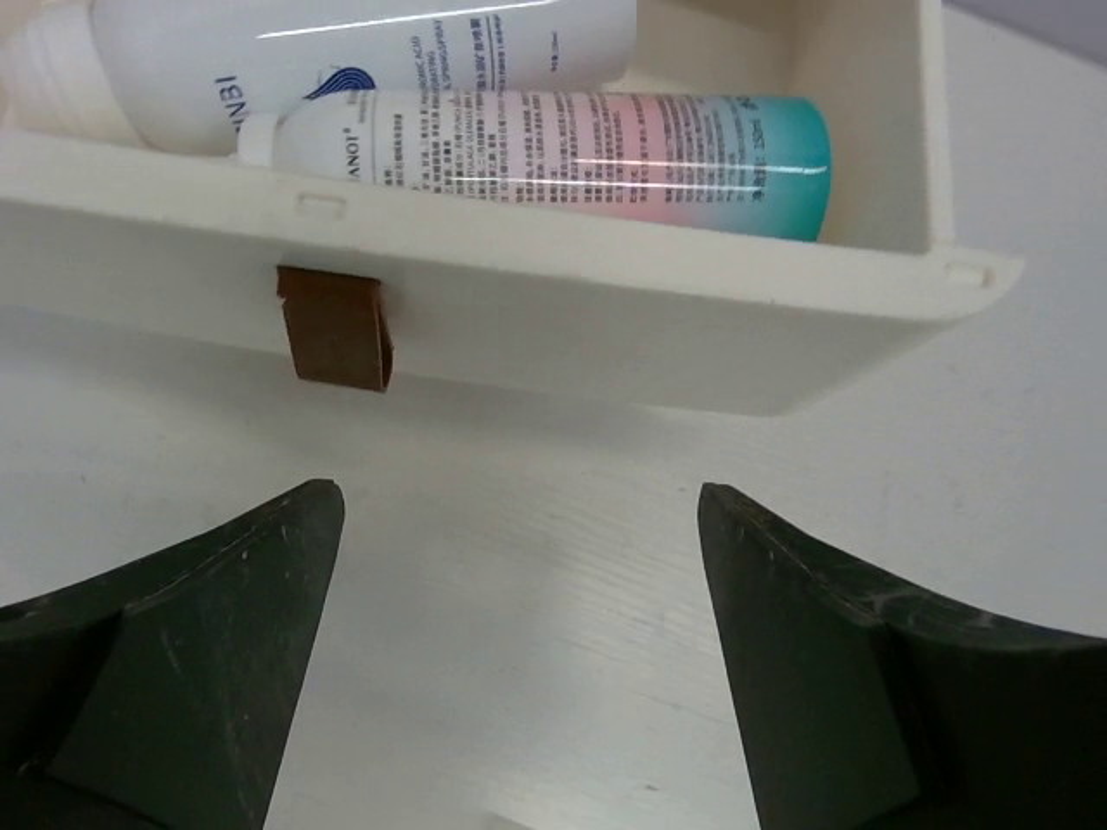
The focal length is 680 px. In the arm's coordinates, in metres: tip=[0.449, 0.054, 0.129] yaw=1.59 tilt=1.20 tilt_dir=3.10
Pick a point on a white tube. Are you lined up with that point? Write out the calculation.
White tube: at (159, 73)
Going straight down, the gripper lands at: (483, 557)
Offset right in the image ≈ -0.088 m
Offset up in the image ≈ 0.098 m
Image right, in the arm's axes = (cos(yaw), sin(yaw)) = (cos(1.59), sin(1.59)) = (-0.019, 1.000)
Image up, in the arm's axes = (-sin(yaw), cos(yaw)) = (-1.000, -0.019)
Move = offset right · image right + offset up · image up = -0.088 · (-0.019, 1.000) + 0.098 · (-1.000, -0.019) = (-0.096, -0.090) m
Goal = tip + move = (0.449, 0.054) + (-0.096, -0.090) = (0.353, -0.036) m
Length of the move = √((-0.096)² + (-0.090)²) = 0.132 m
Lined up (within 0.02 m)? 0.132 ≥ 0.02, so no
